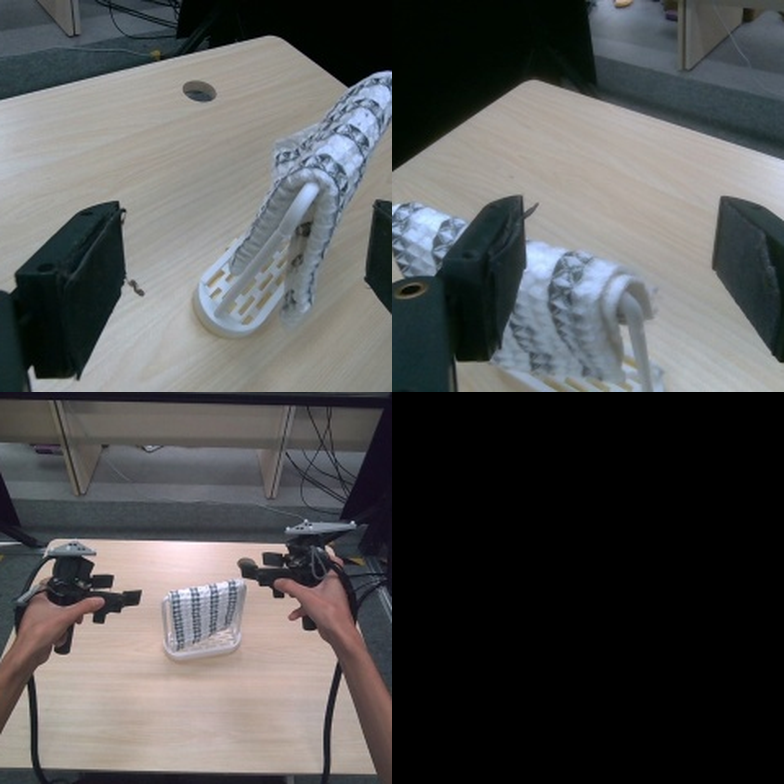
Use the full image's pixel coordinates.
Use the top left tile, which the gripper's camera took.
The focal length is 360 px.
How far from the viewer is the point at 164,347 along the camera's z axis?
0.292 meters

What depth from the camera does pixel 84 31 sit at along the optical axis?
5.639 feet

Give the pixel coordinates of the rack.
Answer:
(240, 298)

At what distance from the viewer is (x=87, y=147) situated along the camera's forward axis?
41.1 centimetres

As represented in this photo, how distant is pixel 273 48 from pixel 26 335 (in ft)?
2.149

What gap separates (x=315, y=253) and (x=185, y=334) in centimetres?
15.9

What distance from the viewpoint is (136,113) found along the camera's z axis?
46.0 cm

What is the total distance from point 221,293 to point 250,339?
46 millimetres

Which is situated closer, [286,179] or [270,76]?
[286,179]

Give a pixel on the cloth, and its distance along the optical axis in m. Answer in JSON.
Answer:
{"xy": [339, 154], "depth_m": 0.171}

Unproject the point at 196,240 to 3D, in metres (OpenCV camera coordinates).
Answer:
(0.001, 0.045, 0.359)

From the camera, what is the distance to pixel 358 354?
31.2cm

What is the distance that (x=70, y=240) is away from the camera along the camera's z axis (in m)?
0.076

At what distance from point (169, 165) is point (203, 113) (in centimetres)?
11.1

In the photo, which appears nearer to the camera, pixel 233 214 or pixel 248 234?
pixel 248 234

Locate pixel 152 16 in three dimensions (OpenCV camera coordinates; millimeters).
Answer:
(-227, -953, 1900)

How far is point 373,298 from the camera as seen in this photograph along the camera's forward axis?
0.350 metres

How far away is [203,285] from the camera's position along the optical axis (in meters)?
0.306

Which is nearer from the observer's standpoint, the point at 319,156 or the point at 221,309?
the point at 319,156
